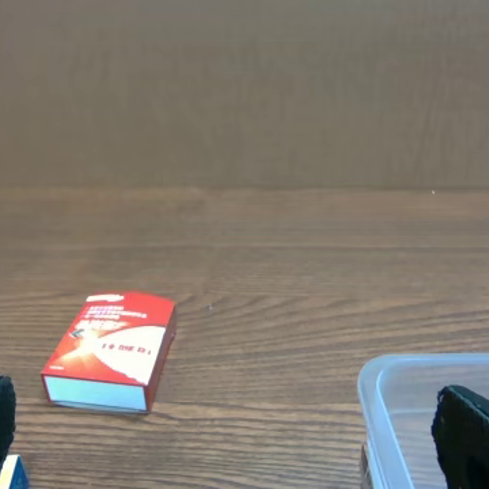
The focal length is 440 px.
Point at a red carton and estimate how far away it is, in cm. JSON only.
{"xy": [102, 371], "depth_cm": 28.3}
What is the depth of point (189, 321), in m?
0.373
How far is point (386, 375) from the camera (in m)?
0.202
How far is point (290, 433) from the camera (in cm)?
27.8
